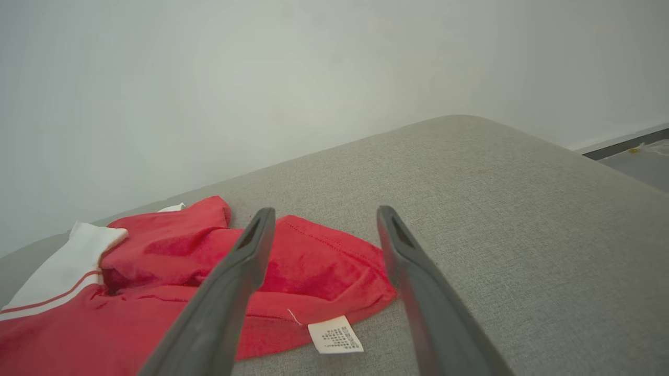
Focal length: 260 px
[request] Which is nearer to us in this shot, the tag or the garment?
[reply] The tag.
[request] gripper aperture needed for the tag? Round it.
[reply] About 3 cm.
[request] Measure how far the garment and the tag are from each other. Round it.
[reply] About 5 cm.
